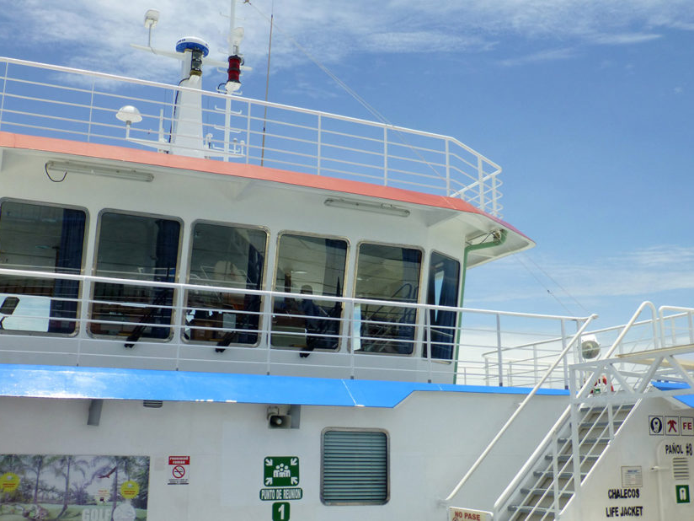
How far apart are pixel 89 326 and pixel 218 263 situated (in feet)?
5.82

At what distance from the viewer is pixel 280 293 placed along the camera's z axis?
832 centimetres

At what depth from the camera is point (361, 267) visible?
10.2m

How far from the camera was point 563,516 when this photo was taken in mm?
8505

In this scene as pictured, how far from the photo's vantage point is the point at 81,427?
744 centimetres

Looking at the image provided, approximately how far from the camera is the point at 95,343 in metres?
8.65

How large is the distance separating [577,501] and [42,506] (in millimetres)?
5921

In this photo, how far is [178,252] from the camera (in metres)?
9.26

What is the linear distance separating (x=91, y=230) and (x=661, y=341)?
769cm

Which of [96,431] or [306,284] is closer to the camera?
[96,431]

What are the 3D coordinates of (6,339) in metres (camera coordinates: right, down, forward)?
(-3.96, 0.91, 8.33)

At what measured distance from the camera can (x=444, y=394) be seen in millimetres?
8900

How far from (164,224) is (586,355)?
6315mm

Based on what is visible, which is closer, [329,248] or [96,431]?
[96,431]

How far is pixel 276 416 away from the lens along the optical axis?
8.06 metres

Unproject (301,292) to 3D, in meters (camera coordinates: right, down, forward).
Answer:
(-0.61, 0.44, 9.73)

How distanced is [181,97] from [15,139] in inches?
151

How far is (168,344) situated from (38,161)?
2816 millimetres

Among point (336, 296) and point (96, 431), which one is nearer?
point (96, 431)

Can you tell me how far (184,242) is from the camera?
367 inches

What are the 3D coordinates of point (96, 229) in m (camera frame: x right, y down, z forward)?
(-3.14, -0.39, 9.00)
